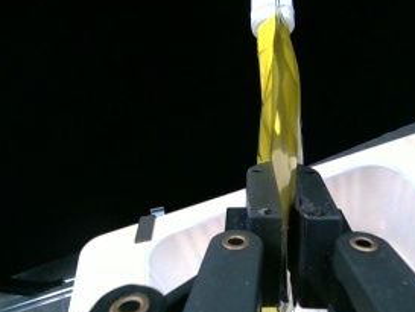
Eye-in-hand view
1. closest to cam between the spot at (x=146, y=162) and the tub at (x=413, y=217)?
The tub at (x=413, y=217)
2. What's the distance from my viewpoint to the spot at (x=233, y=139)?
904 mm
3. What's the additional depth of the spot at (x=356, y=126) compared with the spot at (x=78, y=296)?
587 mm
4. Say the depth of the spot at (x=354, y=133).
983 mm
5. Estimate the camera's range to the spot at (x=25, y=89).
777 mm
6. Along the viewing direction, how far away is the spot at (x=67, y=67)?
764 mm
